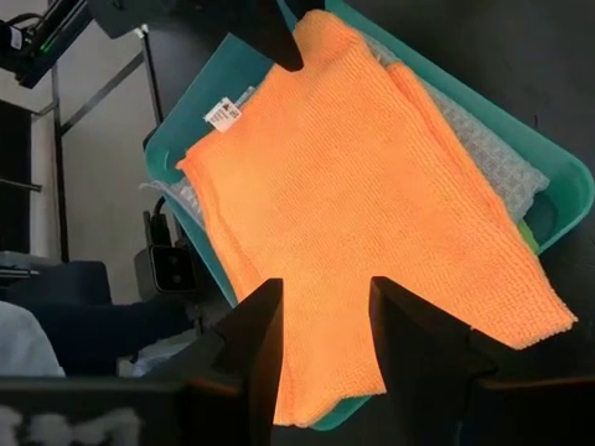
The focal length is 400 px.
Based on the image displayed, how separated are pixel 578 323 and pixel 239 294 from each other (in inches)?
7.44

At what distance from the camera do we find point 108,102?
6.773ft

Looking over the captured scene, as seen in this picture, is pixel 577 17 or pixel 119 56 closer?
pixel 577 17

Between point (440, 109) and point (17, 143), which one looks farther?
point (17, 143)

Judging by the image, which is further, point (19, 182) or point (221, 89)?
point (19, 182)

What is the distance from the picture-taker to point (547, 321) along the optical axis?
16.3 centimetres

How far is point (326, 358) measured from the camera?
8.10 inches

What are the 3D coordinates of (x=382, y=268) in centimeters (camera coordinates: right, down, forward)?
(4.3, 2.3, 20.7)

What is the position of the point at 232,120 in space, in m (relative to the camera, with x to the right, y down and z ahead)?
(-0.047, -0.073, 0.286)

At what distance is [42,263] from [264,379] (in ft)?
4.219

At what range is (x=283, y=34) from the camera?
23.4 centimetres

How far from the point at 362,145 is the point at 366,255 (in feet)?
0.198

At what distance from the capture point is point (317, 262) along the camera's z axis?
0.744 ft

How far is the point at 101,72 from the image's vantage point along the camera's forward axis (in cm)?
216.2

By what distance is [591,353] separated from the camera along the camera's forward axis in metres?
0.211

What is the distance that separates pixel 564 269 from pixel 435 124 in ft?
0.364

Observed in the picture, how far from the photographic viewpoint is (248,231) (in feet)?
0.832
